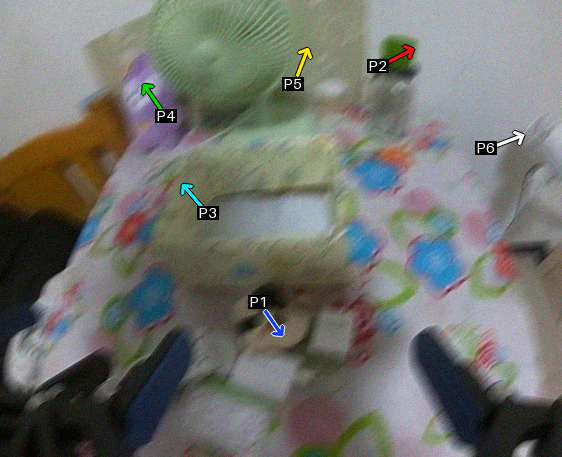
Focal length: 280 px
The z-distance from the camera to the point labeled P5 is forty-eight centimetres.
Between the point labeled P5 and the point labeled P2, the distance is twenty-two centimetres.
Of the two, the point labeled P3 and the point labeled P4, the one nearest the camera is the point labeled P3.
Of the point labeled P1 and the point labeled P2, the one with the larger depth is the point labeled P2.
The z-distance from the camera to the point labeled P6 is fifty-four centimetres.
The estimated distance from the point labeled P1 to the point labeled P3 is twenty-one centimetres.
